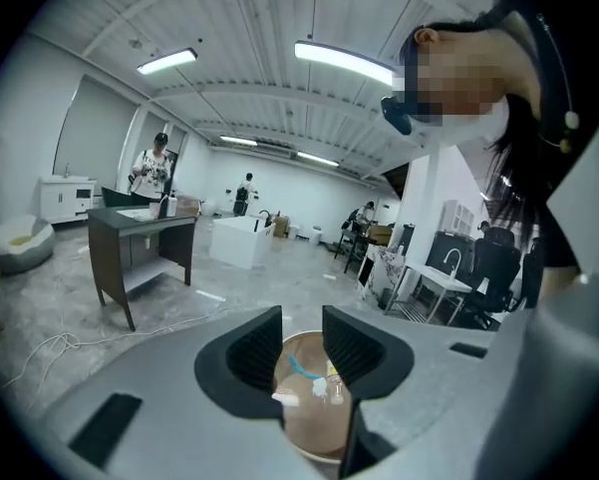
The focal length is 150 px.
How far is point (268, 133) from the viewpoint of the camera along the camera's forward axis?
3.193 meters

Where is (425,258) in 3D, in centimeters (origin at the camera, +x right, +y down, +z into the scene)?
(170.2, 27.3, 169.1)

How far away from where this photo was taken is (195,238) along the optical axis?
250.1 centimetres

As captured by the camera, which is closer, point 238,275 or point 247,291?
point 247,291

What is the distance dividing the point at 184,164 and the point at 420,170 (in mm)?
5998

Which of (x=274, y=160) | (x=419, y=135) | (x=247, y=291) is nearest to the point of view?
(x=247, y=291)

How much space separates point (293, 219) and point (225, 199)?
2.456m

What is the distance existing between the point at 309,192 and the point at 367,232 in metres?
2.359

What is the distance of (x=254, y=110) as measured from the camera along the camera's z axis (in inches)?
94.37

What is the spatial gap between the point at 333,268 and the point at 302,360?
2.438 meters

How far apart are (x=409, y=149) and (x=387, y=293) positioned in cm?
254.9

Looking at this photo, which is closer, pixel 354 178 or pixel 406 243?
pixel 406 243

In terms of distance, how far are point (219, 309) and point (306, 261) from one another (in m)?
2.024

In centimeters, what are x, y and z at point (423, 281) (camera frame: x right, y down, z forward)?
(130.8, 45.7, 131.0)

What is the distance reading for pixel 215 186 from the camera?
15.304ft

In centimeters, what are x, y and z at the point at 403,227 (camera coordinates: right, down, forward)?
(192.5, -22.7, 246.4)

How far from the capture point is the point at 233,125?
3.127 meters

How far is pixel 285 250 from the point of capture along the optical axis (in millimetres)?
3355

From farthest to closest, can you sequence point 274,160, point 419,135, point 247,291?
point 274,160 → point 419,135 → point 247,291

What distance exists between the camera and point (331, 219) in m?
4.895

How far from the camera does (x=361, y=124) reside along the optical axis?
6.987ft

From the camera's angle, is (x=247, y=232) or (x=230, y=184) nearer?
(x=247, y=232)

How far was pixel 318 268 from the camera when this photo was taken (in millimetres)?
2763
